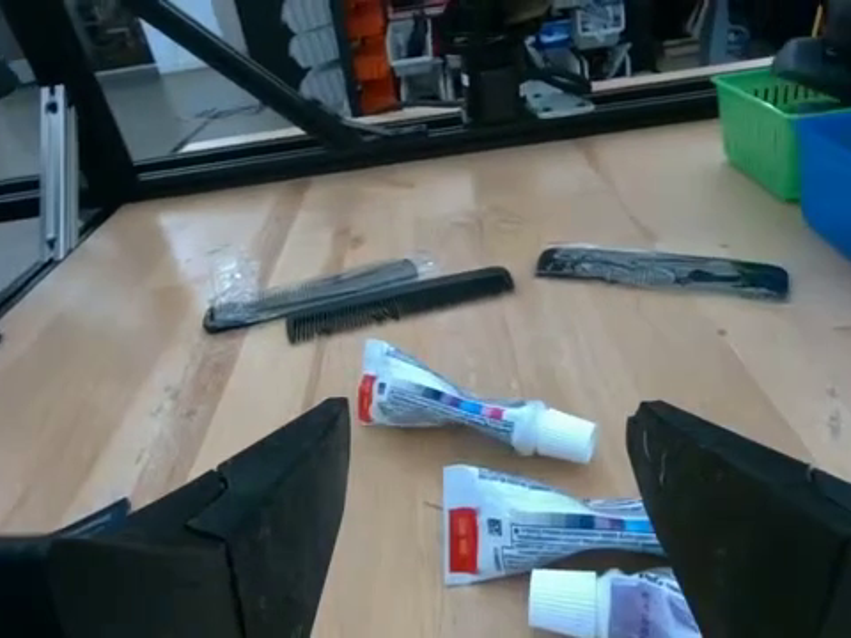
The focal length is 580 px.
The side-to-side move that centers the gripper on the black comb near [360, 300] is 5cm to the left.
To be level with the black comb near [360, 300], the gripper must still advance 21cm.
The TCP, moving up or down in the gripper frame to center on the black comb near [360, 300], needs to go 5cm down.
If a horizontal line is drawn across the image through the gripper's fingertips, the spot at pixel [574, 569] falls below it.
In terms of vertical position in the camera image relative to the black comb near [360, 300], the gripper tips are further down.
